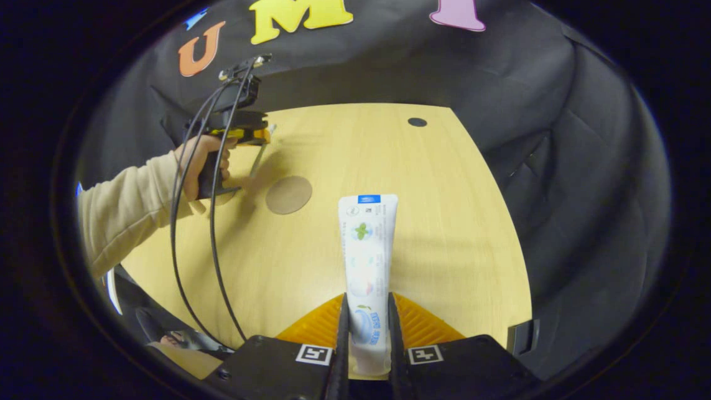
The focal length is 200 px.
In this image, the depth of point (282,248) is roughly 30.1cm.
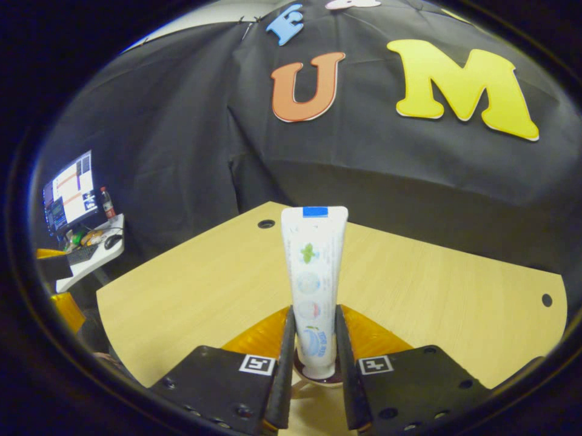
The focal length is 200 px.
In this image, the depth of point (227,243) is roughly 53.0cm.
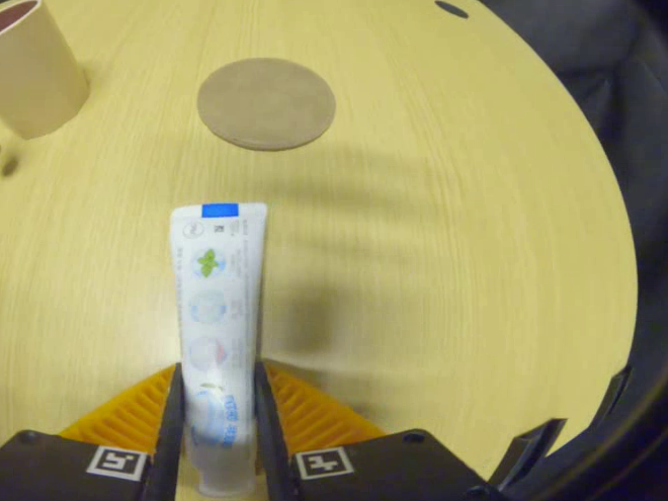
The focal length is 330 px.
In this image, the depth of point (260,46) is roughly 21.4cm.
